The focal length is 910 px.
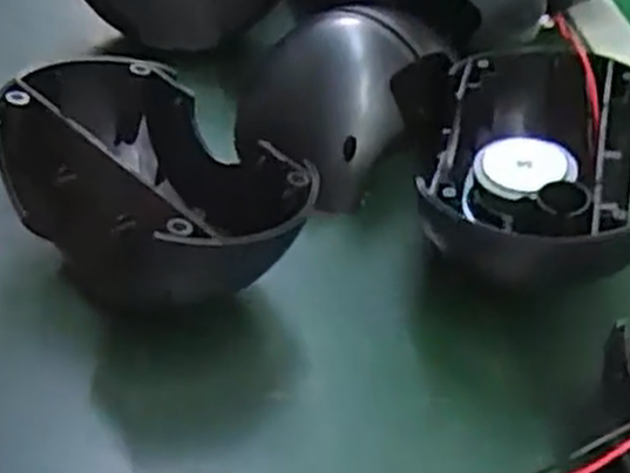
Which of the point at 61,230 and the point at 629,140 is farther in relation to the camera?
the point at 629,140

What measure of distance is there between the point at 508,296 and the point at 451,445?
7.7 centimetres

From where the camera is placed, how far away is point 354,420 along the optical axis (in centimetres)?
36.4

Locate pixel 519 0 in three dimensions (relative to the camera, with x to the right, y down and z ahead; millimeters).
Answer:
(111, -129, 510)

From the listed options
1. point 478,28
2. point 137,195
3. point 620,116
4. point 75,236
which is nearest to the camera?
point 137,195

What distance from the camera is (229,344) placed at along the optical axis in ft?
1.230

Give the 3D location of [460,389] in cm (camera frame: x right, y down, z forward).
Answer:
(5.9, 6.2, 37.0)

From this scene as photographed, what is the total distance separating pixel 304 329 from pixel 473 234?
86 mm

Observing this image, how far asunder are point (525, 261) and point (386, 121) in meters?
0.108

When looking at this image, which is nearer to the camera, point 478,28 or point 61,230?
point 61,230

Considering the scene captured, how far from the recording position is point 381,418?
0.363 meters

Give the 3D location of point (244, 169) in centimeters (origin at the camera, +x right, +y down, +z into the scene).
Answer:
(-3.0, -2.8, 38.1)

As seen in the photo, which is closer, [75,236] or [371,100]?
[75,236]

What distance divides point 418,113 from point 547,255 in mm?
107

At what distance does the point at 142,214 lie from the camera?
1.102 feet

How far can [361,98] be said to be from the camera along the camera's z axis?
0.436m

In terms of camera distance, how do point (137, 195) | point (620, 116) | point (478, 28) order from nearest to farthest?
point (137, 195) → point (620, 116) → point (478, 28)

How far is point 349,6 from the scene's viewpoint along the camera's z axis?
465 mm

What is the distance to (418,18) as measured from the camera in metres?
0.474

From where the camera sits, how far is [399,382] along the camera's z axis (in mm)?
375

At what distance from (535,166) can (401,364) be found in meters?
0.109

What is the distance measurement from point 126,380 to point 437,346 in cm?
13.1

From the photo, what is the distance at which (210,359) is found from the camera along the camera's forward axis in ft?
1.225
